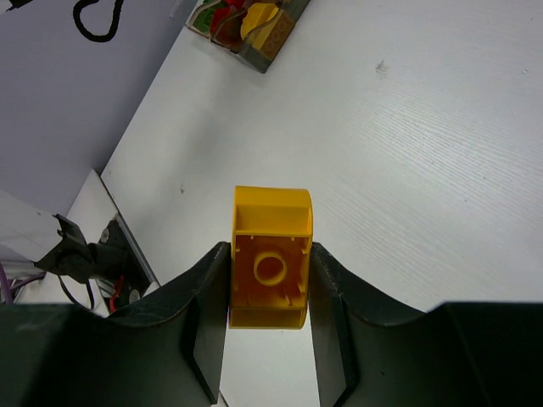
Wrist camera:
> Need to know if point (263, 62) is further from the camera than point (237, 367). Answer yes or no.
Yes.
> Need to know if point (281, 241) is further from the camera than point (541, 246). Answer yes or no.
No.
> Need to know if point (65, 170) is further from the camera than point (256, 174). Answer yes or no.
Yes.
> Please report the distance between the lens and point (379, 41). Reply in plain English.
Along the camera's viewing axis, point (379, 41) is 15.7 inches out.
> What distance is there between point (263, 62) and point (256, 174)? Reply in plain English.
Point (256, 174) lies at a distance from point (263, 62) of about 6.8 inches.
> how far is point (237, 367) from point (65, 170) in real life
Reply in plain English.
The direct distance between point (65, 170) and point (237, 367) works out to 23.8 inches.
